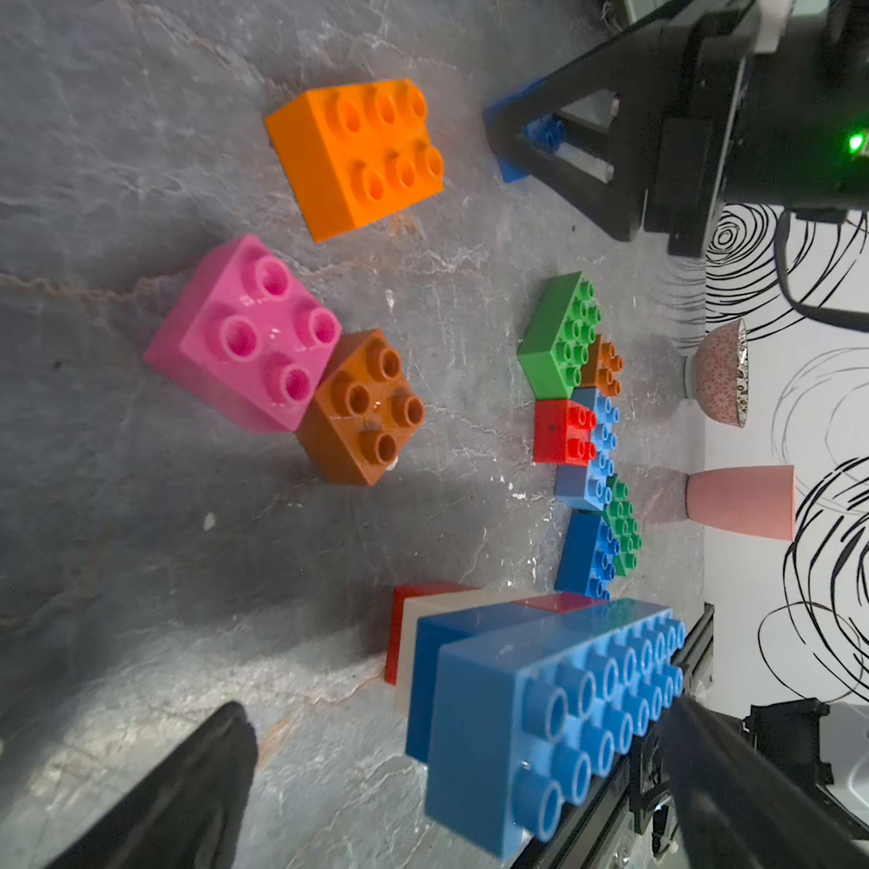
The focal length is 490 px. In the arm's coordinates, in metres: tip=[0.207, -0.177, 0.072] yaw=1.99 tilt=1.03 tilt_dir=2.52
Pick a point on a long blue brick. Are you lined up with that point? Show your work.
Long blue brick: at (550, 713)
Spot straight below the gripper: (455, 714)
Offset right in the image ≈ 0.008 m
Offset up in the image ≈ 0.002 m
Image right, in the arm's axes = (cos(yaw), sin(yaw)) = (cos(1.99), sin(1.99)) = (-0.407, 0.913)
Image up, in the arm's axes = (-sin(yaw), cos(yaw)) = (-0.913, -0.407)
Move = offset right × image right + offset up × image up = 0.008 × (-0.407, 0.913) + 0.002 × (-0.913, -0.407) = (-0.005, 0.006) m
Goal = tip + move = (0.207, -0.177) + (-0.005, 0.006) = (0.202, -0.171) m
Distance to move = √((-0.005)² + 0.006²) = 0.008 m
Lined up (within 0.02 m)? 0.008 < 0.02, so yes
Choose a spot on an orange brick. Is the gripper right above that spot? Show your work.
Orange brick: at (360, 155)
Spot straight below the gripper: (455, 714)
Offset right in the image ≈ 0.021 m (measured parallel to the ground, though from here the point appears left of the landing spot)
Offset up in the image ≈ 0.125 m
Image right, in the arm's axes = (cos(yaw), sin(yaw)) = (cos(1.99), sin(1.99)) = (-0.407, 0.913)
Image up, in the arm's axes = (-sin(yaw), cos(yaw)) = (-0.913, -0.407)
Move = offset right × image right + offset up × image up = 0.021 × (-0.407, 0.913) + 0.125 × (-0.913, -0.407) = (-0.123, -0.032) m
Goal = tip + move = (0.207, -0.177) + (-0.123, -0.032) = (0.084, -0.209) m
Distance to move = √((-0.123)² + (-0.032)²) = 0.127 m
Lined up (within 0.02 m)? 0.127 ≥ 0.02, so no
